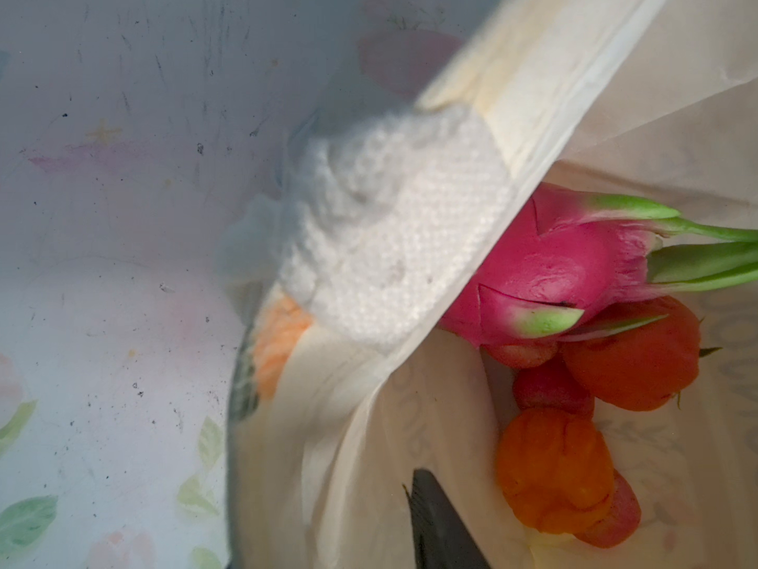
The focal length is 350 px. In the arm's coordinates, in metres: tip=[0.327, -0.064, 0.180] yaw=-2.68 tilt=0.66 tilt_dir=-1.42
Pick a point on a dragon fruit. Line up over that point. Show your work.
Dragon fruit: at (578, 255)
Spot straight below the gripper: (298, 392)
Gap right in the picture ≈ 0.107 m
Gap up in the picture ≈ 0.069 m
Picture right, in the arm's axes = (cos(yaw), sin(yaw)) = (cos(-2.68), sin(-2.68)) = (-0.895, -0.445)
Picture up, in the arm's axes = (-sin(yaw), cos(yaw)) = (0.445, -0.895)
Move = gap right · picture right + gap up · picture up = 0.107 · (-0.895, -0.445) + 0.069 · (0.445, -0.895) = (-0.065, -0.109) m
Target = tip + move = (0.327, -0.064) + (-0.065, -0.109) = (0.262, -0.173) m
Distance to move = √((-0.065)² + (-0.109)²) = 0.127 m
Lined up before the move (within 0.02 m)? 0.127 ≥ 0.02, so no
